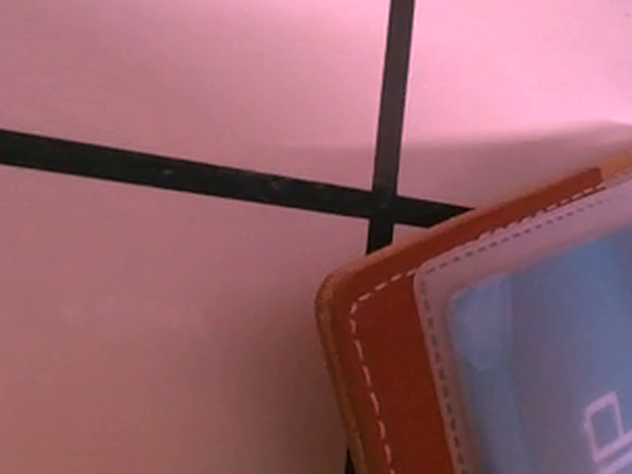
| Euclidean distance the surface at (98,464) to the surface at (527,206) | 6.1 cm |
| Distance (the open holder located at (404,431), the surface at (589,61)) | 6.9 cm |
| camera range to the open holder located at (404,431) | 9.5 cm |
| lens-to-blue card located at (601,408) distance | 10.9 cm |
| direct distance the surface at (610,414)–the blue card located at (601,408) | 0.2 cm |
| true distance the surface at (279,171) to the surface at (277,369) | 2.5 cm |
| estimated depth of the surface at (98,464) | 9.6 cm |
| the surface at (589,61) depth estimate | 12.8 cm |
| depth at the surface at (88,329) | 9.6 cm |
